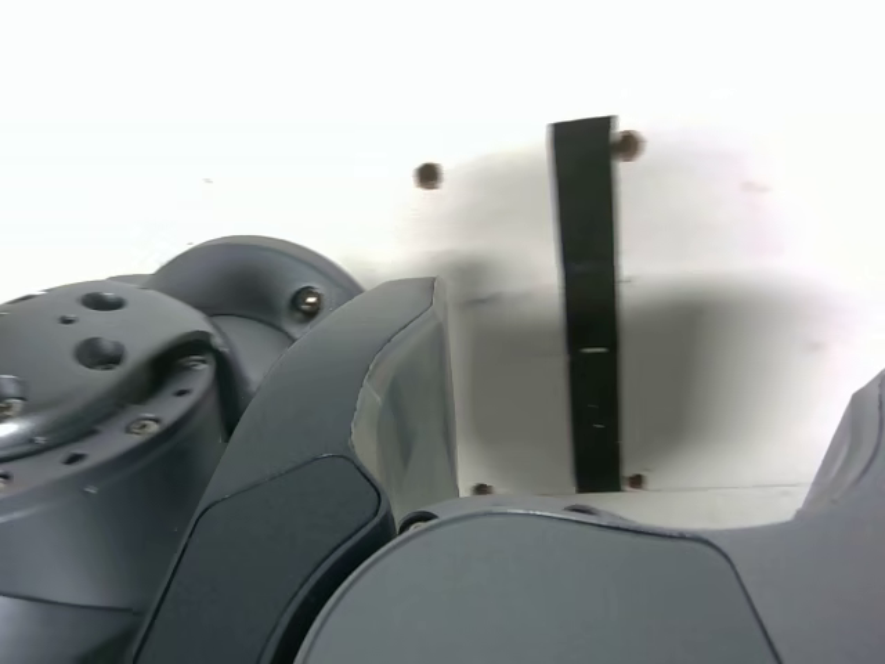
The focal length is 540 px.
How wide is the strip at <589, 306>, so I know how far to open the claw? 0.019m
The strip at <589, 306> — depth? 0.194m
